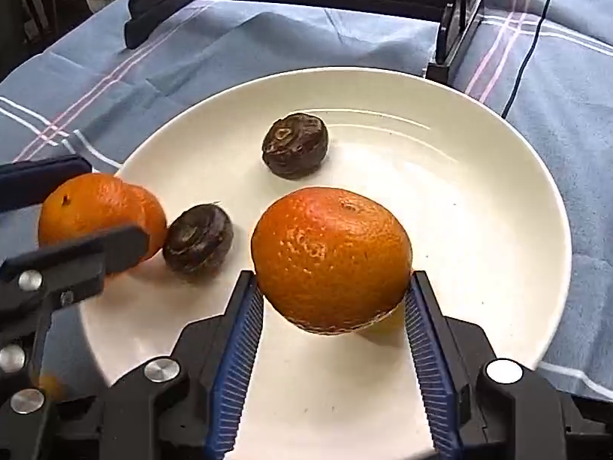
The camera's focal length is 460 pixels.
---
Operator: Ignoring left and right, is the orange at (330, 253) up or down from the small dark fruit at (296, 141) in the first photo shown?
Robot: down
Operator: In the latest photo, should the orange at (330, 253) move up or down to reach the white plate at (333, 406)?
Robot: down
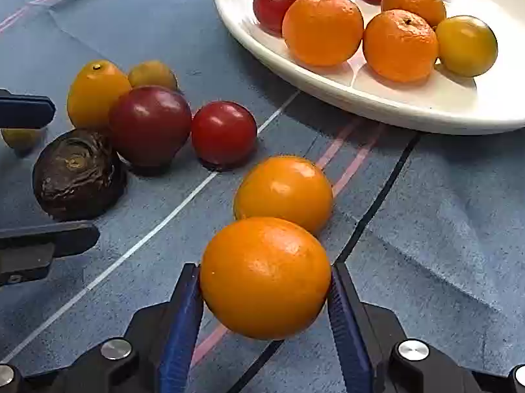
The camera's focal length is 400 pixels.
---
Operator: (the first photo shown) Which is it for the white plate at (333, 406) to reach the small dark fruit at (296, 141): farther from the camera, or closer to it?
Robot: farther
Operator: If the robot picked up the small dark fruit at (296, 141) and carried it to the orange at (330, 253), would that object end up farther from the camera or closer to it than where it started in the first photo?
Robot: closer
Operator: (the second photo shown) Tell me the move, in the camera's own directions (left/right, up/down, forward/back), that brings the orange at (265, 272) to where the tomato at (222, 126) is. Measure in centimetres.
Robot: left by 1.9 centimetres, up by 4.7 centimetres and forward by 7.3 centimetres
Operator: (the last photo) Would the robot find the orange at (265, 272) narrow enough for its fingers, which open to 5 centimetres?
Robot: yes
